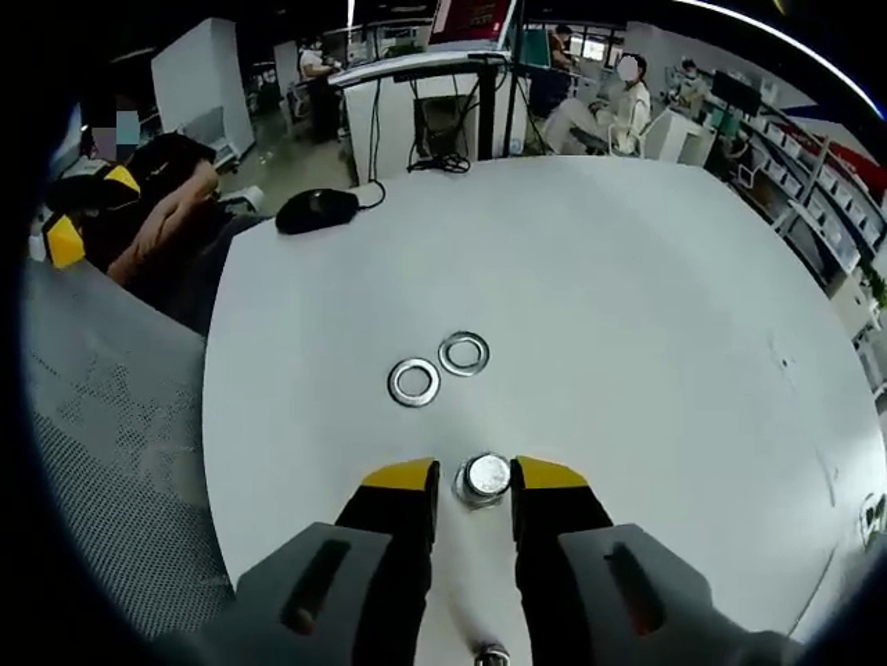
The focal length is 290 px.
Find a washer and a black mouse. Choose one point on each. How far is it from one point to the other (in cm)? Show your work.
Washer: pixel (413, 364), depth ≈ 19.8 cm
Black mouse: pixel (315, 208), depth ≈ 28.3 cm
Difference across the image ≈ 20.9 cm
Depth difference = 28.3 − 19.8 = 8.5 cm
Straight-line distance = √(difference across the image² + depth difference²) = √(20.9² + 8.5²) = 22.6 cm
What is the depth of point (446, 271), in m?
0.252
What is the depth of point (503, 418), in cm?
17.6
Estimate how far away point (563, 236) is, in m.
0.288
